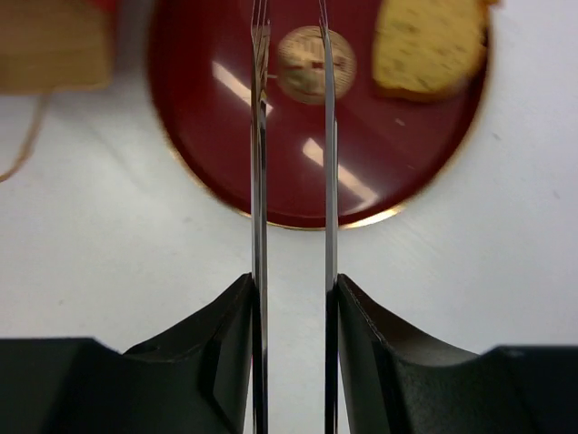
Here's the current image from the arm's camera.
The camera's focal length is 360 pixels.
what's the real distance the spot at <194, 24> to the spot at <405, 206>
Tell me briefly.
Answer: Approximately 26.0 centimetres.
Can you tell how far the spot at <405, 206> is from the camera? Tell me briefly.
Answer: It's about 32.8 centimetres away.
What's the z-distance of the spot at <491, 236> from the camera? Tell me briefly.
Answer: The spot at <491, 236> sits about 32.5 centimetres away.
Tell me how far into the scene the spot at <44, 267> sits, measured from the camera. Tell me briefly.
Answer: Around 37.0 centimetres.
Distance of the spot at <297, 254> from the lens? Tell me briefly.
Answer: Estimated at 34.3 centimetres.
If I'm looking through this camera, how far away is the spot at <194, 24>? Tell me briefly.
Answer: It's about 33.7 centimetres away.
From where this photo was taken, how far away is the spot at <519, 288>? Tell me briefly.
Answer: Depth: 32.4 centimetres.
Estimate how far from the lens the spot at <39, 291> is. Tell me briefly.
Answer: Around 37.2 centimetres.
